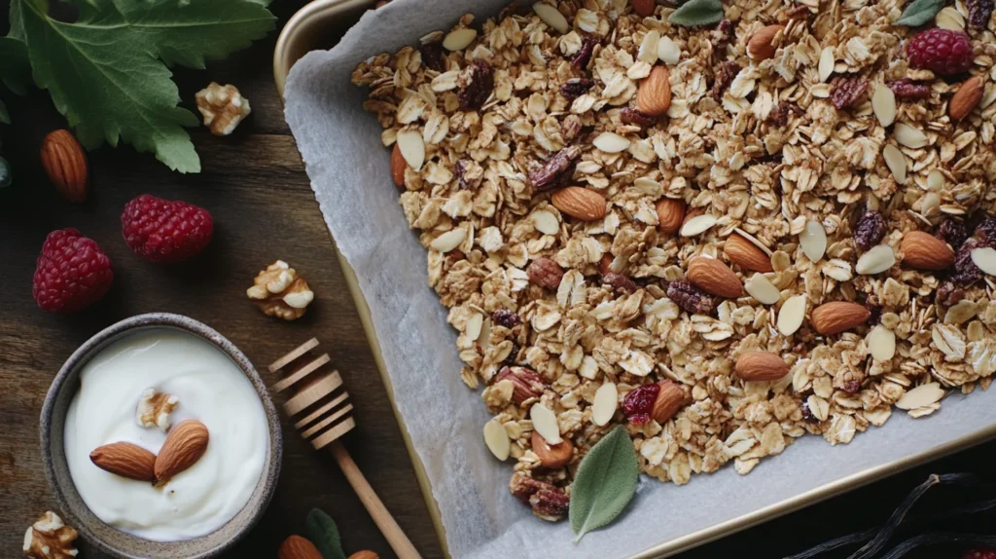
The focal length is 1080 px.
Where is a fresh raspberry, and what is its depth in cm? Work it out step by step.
Pixel: (165, 228)
Endpoints: (122, 223), (211, 234)
Size in pixels = √((211 - 122)² + (234 - 223)²) = 90 px
Actual size ≈ 2.9 cm
Depth = focal length · actual size / size in pixels = 1080 · 2.9 / 90 = 34.8 cm
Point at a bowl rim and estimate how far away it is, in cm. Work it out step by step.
Pixel: (217, 343)
Endpoints: (55, 375), (279, 476)
Size in pixels = √((279 - 55)² + (476 - 375)²) = 246 px
Actual size ≈ 7.3 cm
Depth = focal length · actual size / size in pixels = 1080 · 7.3 / 246 = 32.0 cm
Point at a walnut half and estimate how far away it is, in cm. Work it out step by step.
Pixel: (281, 292)
Endpoints: (256, 278), (306, 306)
Size in pixels = √((306 - 256)² + (306 - 278)²) = 57 px
Actual size ≈ 1.9 cm
Depth = focal length · actual size / size in pixels = 1080 · 1.9 / 57 = 36.0 cm
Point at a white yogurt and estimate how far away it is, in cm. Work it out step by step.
Pixel: (196, 400)
Endpoints: (132, 335), (202, 534)
Size in pixels = √((202 - 132)² + (534 - 335)²) = 211 px
Actual size ≈ 6.4 cm
Depth = focal length · actual size / size in pixels = 1080 · 6.4 / 211 = 32.8 cm
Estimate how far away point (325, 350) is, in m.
0.35
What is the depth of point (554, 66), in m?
0.33
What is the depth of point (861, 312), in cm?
32.2
